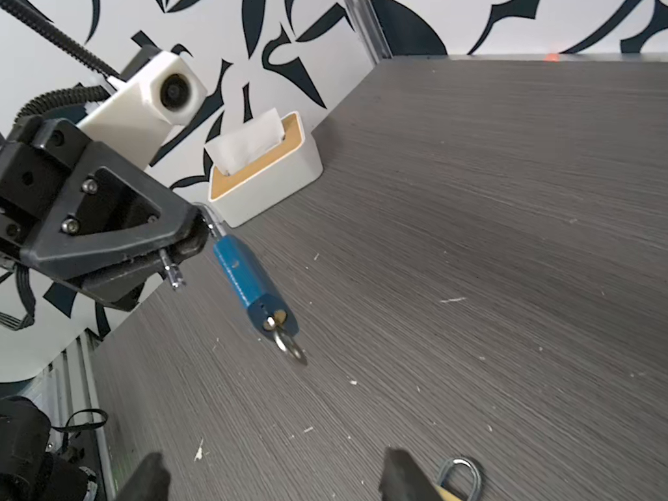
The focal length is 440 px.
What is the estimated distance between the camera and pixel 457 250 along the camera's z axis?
46.1 cm

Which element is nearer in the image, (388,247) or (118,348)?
(388,247)

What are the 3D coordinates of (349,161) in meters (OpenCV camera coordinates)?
(0.018, -0.127, 0.660)

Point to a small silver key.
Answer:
(285, 342)

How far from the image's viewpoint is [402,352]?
0.415 metres

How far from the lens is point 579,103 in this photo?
0.515 meters

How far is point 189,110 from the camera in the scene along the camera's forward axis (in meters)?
0.253

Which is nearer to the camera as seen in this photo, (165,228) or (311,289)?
(165,228)

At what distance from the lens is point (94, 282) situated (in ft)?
0.693

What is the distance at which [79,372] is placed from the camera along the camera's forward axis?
63.8cm

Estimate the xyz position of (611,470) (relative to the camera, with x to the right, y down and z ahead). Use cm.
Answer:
(16.7, 12.5, 30.2)

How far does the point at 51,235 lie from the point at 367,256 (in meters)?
0.365

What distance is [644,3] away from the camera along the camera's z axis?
0.515 m

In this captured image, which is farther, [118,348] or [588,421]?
[118,348]

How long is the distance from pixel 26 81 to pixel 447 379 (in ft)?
2.085

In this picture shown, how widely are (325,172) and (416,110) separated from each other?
0.522ft

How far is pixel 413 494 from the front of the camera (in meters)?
0.088

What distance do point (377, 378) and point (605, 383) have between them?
6.59 inches
